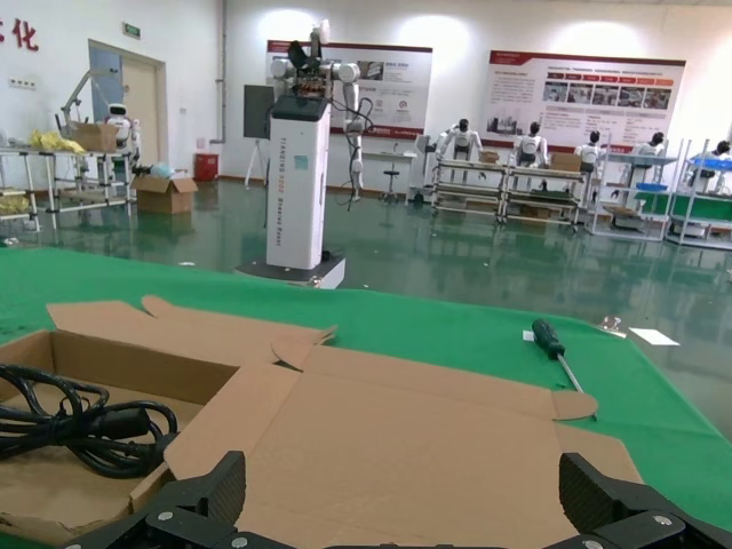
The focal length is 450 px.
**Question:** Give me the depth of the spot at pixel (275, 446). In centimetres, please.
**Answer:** About 36 cm

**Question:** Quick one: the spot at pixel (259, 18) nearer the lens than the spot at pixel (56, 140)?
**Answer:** No

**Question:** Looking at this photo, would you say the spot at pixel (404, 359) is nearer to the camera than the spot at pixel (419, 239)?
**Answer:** Yes

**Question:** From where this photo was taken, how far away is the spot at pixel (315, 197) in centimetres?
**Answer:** About 250 cm

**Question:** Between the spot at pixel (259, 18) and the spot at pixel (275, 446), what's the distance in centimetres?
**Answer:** About 745 cm

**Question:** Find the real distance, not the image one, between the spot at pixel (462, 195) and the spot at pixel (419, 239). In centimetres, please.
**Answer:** About 174 cm

